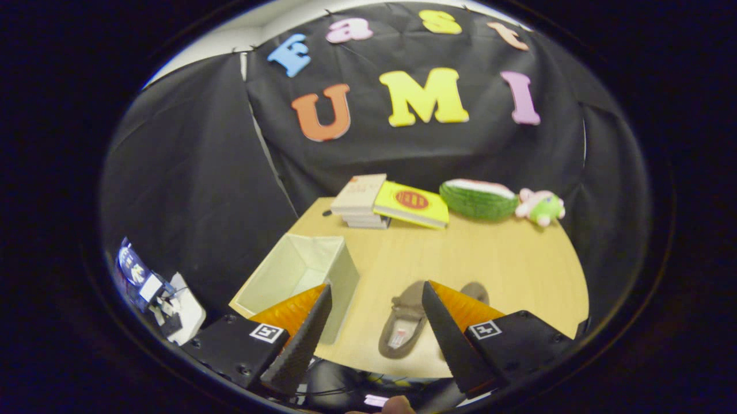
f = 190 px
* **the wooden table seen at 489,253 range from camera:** 46.8 cm.
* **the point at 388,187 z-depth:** 69.4 cm.
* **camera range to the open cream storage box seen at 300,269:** 51.1 cm.
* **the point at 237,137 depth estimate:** 74.1 cm.
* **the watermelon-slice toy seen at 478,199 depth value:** 55.5 cm.
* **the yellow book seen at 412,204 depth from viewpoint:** 63.7 cm.
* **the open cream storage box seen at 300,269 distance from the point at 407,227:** 38.5 cm.
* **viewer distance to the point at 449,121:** 64.4 cm.
